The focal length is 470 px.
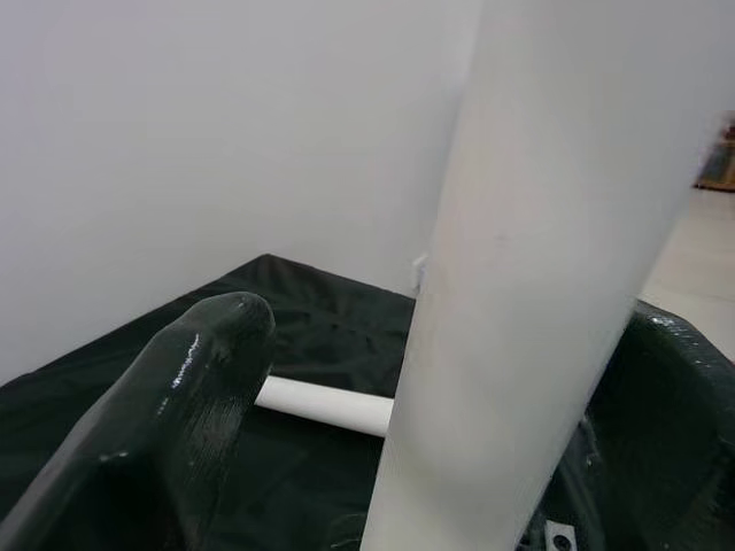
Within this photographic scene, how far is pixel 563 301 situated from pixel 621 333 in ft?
0.06

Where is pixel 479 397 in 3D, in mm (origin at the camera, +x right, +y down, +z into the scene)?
(17, 19, 71)

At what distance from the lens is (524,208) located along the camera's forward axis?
0.06m

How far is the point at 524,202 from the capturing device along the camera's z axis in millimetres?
60

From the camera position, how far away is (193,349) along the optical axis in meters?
0.07

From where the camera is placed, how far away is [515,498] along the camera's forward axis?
0.263 feet

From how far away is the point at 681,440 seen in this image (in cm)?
6.6

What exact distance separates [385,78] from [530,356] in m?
0.84

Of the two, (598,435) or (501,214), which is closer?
(501,214)

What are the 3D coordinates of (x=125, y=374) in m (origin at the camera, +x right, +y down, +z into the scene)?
(-0.034, 0.014, 0.065)

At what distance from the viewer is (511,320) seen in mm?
66

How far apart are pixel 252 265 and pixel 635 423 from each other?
2.137 ft

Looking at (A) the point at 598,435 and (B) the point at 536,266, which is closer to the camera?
(B) the point at 536,266

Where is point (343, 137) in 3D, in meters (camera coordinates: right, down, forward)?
(-0.046, -0.233, 0.797)

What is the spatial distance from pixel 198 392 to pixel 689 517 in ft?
0.23

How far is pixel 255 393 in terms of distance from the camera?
85 millimetres

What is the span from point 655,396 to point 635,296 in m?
0.02

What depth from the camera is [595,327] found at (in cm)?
6.7

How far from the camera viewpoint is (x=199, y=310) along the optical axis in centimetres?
8.1
